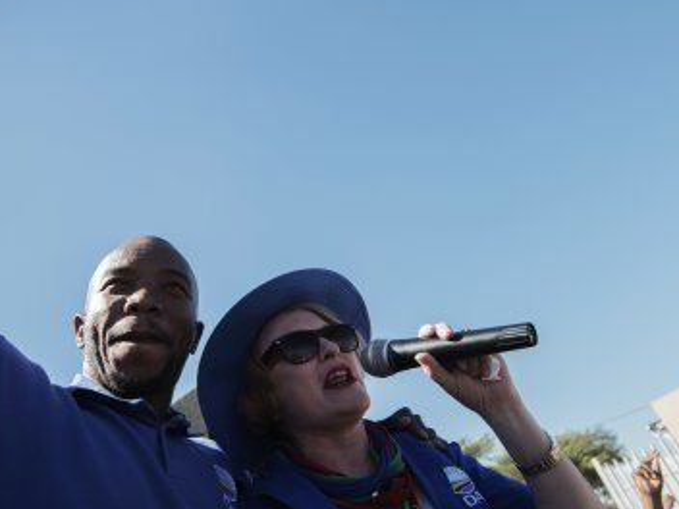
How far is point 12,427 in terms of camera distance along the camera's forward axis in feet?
4.94

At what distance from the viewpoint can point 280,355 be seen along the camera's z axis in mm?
2522

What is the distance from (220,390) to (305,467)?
634 millimetres

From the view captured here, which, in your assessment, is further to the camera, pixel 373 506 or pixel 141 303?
pixel 141 303

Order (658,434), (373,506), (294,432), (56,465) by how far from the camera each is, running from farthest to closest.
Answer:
(658,434)
(294,432)
(373,506)
(56,465)

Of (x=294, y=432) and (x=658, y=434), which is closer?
(x=294, y=432)

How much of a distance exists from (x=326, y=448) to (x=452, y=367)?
0.62 metres

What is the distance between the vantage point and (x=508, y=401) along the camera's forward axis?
2.15m

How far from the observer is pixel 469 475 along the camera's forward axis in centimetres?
233

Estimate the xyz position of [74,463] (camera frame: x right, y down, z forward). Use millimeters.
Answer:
(-738, 583, 1595)

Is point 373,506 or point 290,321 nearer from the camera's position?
point 373,506

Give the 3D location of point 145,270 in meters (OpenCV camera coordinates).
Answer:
(-0.91, 0.08, 2.69)

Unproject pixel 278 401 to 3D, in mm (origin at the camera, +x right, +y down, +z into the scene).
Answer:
(-266, 643, 2534)

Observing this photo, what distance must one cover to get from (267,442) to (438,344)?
3.45 feet

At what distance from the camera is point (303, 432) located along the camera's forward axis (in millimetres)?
2408

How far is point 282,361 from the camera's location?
8.23ft

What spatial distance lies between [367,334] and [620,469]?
58.6ft

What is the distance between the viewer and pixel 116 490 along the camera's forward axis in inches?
63.1

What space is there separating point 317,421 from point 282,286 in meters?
0.67

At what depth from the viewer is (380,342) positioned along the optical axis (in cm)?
236

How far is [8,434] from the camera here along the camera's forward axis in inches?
58.5

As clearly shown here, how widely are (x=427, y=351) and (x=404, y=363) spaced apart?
0.48 feet

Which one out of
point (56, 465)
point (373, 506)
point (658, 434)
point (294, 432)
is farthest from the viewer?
point (658, 434)
